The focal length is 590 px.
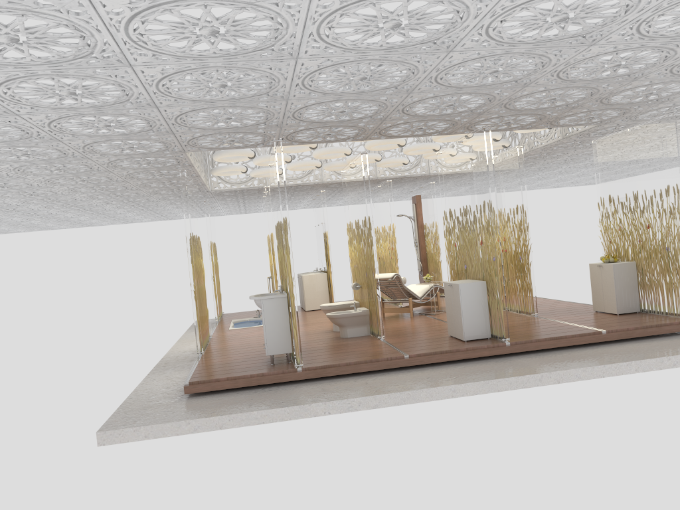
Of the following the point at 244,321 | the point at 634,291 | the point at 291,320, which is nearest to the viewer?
the point at 291,320

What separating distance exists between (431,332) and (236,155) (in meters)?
4.31

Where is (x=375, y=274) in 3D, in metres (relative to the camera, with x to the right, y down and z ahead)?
(0.50, 0.28, 8.27)

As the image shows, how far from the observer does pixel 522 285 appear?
9198 mm

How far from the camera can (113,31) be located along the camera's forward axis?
370 centimetres

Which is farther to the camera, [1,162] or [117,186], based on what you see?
[117,186]

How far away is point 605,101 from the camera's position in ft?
23.7

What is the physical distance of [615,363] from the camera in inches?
243

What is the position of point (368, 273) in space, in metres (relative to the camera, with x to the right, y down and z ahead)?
(0.40, 0.27, 8.42)

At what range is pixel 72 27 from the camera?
3.58 m

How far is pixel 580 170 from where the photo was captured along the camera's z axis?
52.2 ft

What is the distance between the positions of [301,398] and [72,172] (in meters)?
5.23

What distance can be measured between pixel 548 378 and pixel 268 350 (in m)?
3.13

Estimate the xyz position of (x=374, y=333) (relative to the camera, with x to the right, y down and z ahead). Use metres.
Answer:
(0.49, 1.12, 8.36)

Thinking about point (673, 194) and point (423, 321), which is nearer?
point (673, 194)

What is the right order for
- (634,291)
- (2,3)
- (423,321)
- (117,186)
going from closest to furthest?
(2,3) → (634,291) → (423,321) → (117,186)

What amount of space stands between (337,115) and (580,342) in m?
3.97

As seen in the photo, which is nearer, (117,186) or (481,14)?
(481,14)

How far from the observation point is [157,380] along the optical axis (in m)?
7.57

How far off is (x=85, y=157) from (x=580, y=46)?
5957mm

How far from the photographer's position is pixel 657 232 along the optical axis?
25.8 ft

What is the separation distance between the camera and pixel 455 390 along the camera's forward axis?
5.91m

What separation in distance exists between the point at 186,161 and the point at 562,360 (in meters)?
5.80
